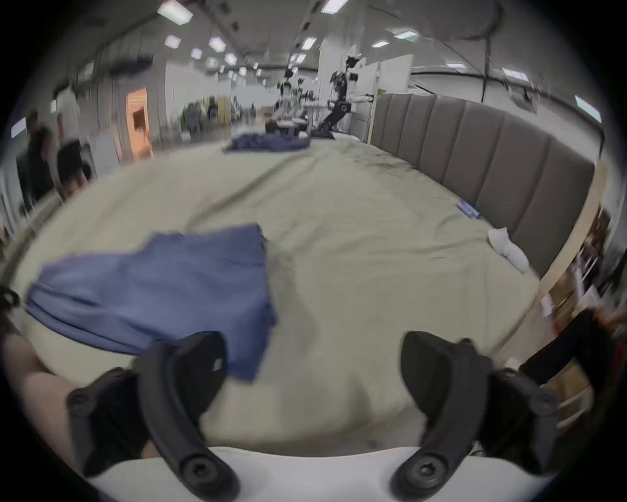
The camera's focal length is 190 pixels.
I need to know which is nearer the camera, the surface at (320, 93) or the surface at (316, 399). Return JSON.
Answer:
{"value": "surface at (316, 399)"}
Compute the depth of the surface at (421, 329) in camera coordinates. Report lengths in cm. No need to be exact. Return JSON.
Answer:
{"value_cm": 16}
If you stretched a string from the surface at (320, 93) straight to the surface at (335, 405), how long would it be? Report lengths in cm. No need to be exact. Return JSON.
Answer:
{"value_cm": 665}
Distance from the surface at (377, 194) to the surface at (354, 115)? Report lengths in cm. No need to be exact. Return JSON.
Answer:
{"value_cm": 405}
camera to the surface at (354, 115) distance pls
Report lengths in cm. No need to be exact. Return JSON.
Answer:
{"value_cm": 324}
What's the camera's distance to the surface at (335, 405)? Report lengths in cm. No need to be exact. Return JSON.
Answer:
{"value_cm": 12}
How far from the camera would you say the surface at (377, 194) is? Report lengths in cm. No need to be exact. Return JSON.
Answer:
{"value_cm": 40}
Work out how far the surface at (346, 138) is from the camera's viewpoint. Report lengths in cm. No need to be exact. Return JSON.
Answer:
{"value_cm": 223}
